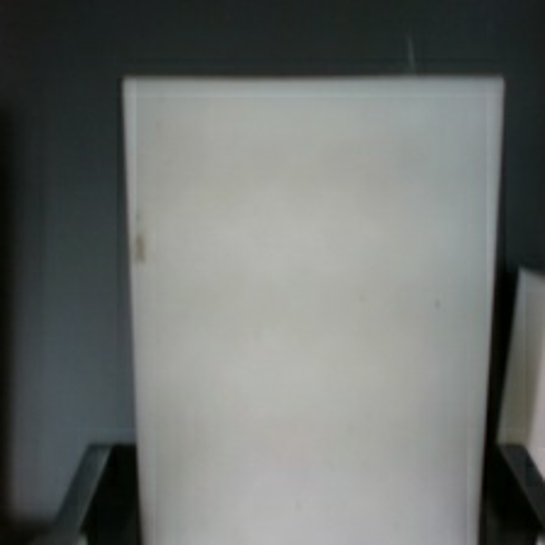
From the viewpoint of this photo, the spot at pixel (79, 110) is 23.6 centimeters away.
The straight-line distance between the spot at pixel (93, 176) and the spot at pixel (79, 110) is 2.3 centimeters.
The range from the camera to the spot at pixel (93, 176) is 24.0 centimeters.
The spot at pixel (504, 183) and the spot at pixel (110, 380) sit about 27.0 centimeters from each other.
The spot at pixel (110, 380) appears at a camera distance of 25.1 centimeters.
The estimated depth of the spot at pixel (32, 23) from the camera is 22.9 centimeters.
The straight-line distance between the spot at pixel (32, 390) and the spot at pixel (32, 23) is 12.9 centimeters.
